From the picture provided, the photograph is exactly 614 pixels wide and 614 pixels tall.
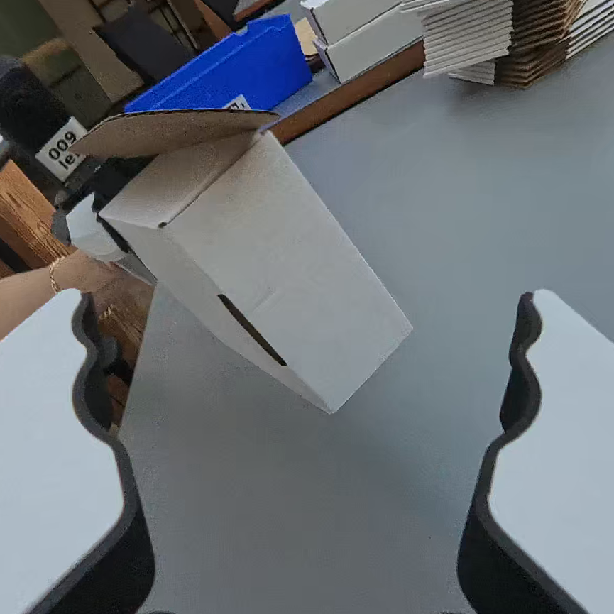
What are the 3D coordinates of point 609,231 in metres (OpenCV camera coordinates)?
(0.201, -0.050, 0.381)

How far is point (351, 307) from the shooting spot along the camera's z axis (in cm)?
22.5

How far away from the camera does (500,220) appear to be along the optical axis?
1.475 feet

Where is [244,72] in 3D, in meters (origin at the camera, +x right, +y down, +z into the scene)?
(-0.095, -0.356, 0.872)

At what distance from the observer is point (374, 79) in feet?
2.679

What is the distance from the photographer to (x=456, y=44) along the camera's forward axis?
626 millimetres

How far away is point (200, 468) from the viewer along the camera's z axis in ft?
1.321

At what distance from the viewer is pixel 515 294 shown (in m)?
0.381

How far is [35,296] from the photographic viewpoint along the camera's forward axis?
19.77 inches

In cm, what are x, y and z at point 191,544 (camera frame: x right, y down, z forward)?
(-7.2, 14.8, 35.4)

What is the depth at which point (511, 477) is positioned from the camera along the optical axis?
0.077 metres

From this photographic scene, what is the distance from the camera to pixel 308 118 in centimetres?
84.2
